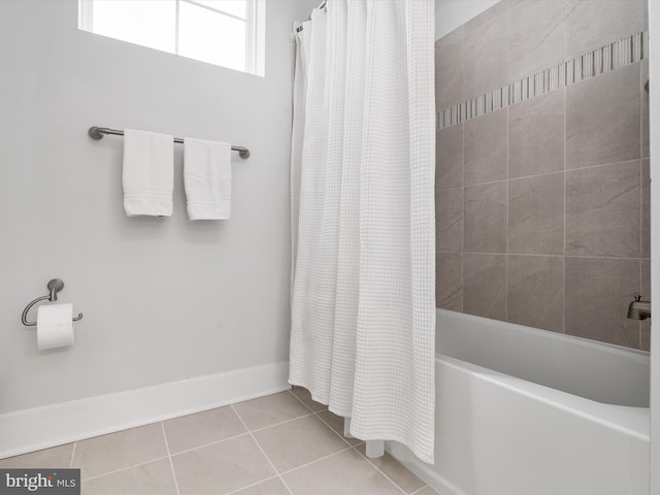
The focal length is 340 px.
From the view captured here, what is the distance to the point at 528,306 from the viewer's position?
1.66 meters

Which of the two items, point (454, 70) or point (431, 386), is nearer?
point (431, 386)

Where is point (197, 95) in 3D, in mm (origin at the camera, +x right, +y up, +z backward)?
(-665, 763, -1694)

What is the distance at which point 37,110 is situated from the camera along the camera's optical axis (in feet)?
4.51

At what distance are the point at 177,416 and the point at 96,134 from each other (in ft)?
4.44

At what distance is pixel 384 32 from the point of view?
1.25 meters

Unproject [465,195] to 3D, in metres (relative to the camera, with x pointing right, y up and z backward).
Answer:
(0.78, 0.30, -1.93)

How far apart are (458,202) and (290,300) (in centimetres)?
114

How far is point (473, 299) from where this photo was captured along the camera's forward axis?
6.25 ft

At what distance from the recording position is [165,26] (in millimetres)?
1732

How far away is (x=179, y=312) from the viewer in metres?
1.69

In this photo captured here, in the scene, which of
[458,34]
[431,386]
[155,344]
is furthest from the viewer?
[458,34]

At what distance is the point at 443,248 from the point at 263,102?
4.46ft

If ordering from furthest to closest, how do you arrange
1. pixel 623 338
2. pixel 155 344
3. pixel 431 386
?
1. pixel 155 344
2. pixel 623 338
3. pixel 431 386

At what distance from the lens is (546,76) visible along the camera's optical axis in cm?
158

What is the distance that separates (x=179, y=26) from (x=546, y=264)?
2.19 metres

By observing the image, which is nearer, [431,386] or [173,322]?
[431,386]

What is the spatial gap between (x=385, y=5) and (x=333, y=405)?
1546 millimetres

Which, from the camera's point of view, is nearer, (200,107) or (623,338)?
(623,338)

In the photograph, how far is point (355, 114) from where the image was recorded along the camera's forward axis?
4.45 feet

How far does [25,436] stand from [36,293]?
0.58 meters

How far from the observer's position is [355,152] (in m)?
1.35

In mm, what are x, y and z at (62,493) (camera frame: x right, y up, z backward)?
(-907, -834, -1145)
